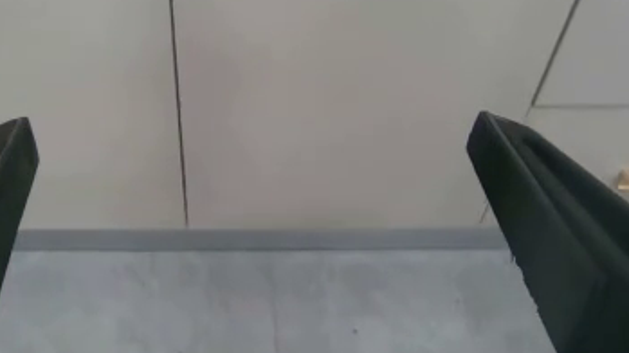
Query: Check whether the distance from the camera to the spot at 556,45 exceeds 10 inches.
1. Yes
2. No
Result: 1. Yes
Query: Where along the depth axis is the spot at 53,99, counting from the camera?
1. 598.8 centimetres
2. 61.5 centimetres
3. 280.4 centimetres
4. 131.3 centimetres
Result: 2. 61.5 centimetres
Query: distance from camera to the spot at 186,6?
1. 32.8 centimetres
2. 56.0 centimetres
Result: 2. 56.0 centimetres
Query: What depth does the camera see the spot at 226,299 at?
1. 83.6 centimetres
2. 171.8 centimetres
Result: 1. 83.6 centimetres
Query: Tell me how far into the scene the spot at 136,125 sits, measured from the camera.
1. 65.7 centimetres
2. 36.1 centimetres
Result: 1. 65.7 centimetres
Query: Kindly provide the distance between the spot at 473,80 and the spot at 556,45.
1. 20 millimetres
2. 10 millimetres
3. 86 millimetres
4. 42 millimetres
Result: 3. 86 millimetres
